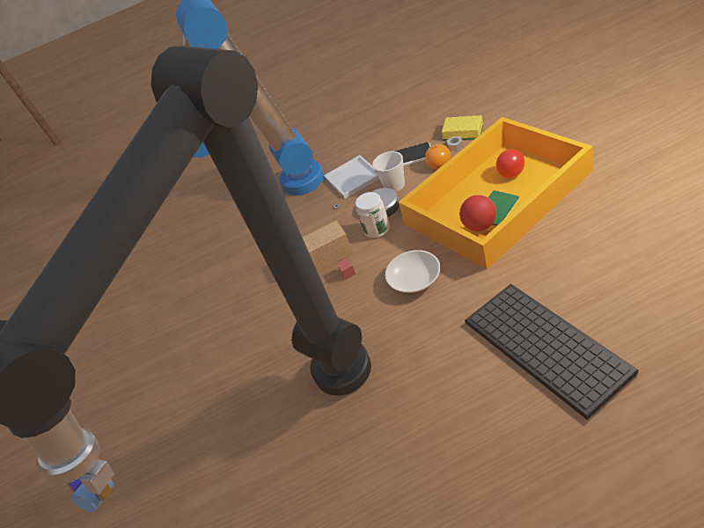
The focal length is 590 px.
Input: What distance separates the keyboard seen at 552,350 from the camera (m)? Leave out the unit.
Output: 1.10
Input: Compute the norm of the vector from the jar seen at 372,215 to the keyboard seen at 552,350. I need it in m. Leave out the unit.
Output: 0.52
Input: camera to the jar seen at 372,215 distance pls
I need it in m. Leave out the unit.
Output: 1.40
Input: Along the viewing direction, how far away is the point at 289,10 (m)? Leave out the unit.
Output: 2.61
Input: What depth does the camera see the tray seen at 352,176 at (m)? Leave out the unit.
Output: 1.65
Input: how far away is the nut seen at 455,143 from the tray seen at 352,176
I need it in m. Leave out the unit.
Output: 0.29
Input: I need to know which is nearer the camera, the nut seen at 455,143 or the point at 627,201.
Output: point at 627,201
